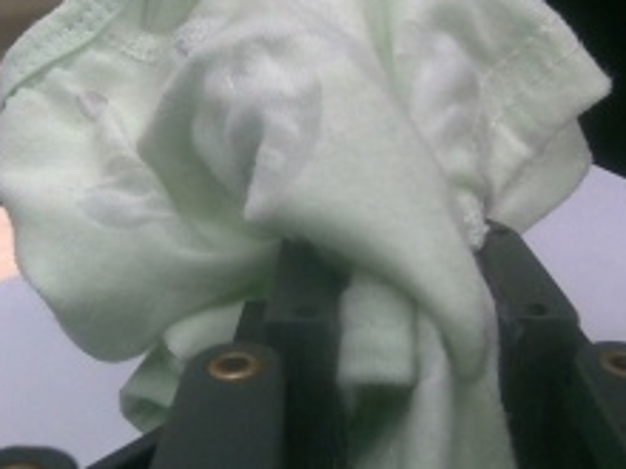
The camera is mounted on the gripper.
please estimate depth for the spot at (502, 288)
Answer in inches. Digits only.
3.3
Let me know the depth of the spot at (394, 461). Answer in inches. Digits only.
3.1
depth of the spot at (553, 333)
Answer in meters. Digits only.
0.076
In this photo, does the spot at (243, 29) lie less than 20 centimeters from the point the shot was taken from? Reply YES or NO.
YES
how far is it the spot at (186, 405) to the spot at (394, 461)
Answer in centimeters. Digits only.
2.9
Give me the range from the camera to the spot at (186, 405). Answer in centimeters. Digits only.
6.5
